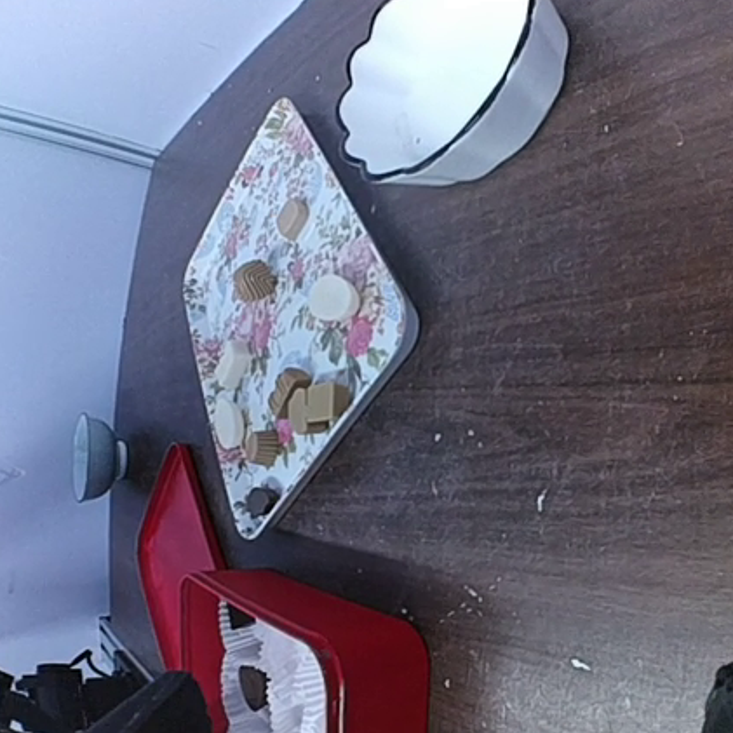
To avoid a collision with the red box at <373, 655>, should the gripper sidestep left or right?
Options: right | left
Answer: right
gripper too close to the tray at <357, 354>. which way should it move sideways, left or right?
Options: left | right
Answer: right
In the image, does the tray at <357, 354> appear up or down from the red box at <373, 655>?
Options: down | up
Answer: up
